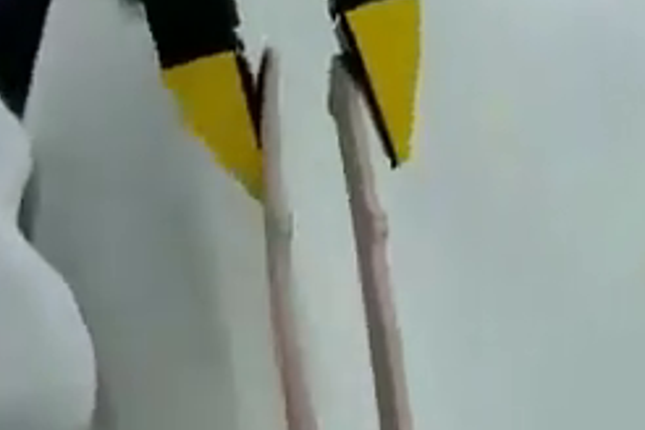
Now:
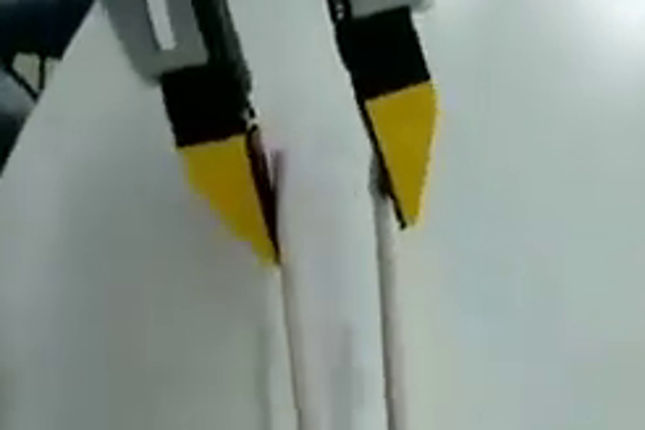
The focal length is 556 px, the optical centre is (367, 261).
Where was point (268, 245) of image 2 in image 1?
moved
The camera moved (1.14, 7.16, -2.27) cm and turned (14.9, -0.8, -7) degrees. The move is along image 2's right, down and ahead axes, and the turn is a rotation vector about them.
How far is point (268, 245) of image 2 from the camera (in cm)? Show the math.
In image 1: it moved, so can't triangulate
Depth ≈ 17.1 cm
